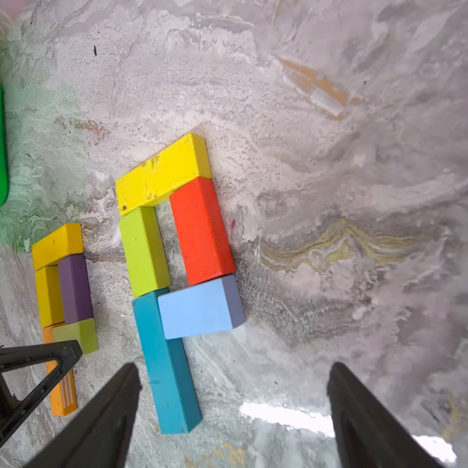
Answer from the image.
With respect to the fingers, the light blue block is located on the left.
The distance from the camera to the light blue block is 0.17 m.
